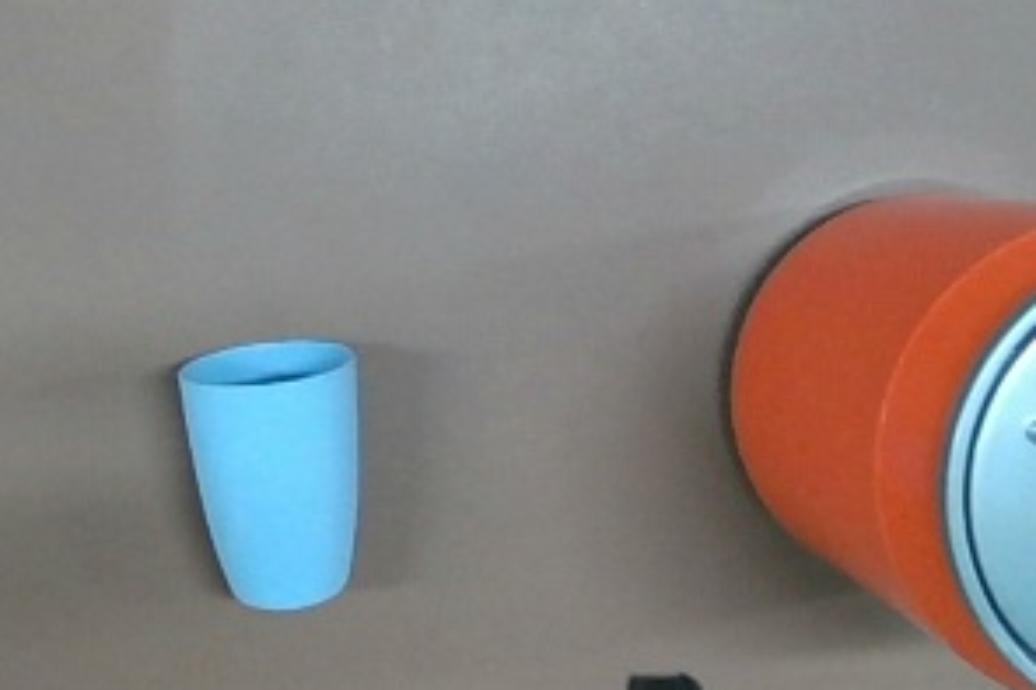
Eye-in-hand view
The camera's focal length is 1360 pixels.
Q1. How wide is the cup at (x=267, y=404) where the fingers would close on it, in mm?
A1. Around 69 mm across.

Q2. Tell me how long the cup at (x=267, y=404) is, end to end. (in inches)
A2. 4.7 in end to end.

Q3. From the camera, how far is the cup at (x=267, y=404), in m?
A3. I'd say 0.574 m.

